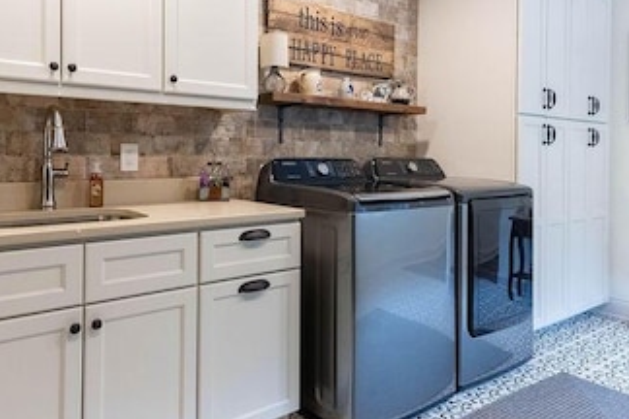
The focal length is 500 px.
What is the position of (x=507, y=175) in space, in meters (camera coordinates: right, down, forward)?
(1.12, -0.23, 3.14)

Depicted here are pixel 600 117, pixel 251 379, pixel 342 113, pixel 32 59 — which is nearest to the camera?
pixel 32 59

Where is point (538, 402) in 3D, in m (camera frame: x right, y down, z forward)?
(1.03, 0.89, 2.64)

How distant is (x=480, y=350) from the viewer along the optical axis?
9.04ft

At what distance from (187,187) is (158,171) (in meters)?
0.17

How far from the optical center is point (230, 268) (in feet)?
6.19

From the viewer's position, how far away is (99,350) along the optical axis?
157cm

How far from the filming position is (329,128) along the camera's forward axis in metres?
3.03

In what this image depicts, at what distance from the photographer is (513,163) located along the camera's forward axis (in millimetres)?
3096

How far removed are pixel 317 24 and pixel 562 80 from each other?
1.66m

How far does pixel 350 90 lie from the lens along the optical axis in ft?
9.83

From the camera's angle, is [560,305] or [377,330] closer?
[377,330]

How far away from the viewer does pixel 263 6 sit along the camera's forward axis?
2.62 meters

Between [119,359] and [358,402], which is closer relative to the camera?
[119,359]

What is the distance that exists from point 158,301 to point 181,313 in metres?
0.10

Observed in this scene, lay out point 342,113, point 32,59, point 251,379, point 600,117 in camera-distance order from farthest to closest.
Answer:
point 600,117
point 342,113
point 251,379
point 32,59

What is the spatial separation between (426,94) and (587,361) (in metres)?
1.85

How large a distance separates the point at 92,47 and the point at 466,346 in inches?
87.2

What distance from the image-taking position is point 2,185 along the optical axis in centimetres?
180

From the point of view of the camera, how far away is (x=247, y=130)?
2633 mm

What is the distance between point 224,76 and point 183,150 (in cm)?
47

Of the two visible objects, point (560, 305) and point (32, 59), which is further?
point (560, 305)

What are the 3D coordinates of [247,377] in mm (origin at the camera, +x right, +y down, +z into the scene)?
(-272, 626, 1988)
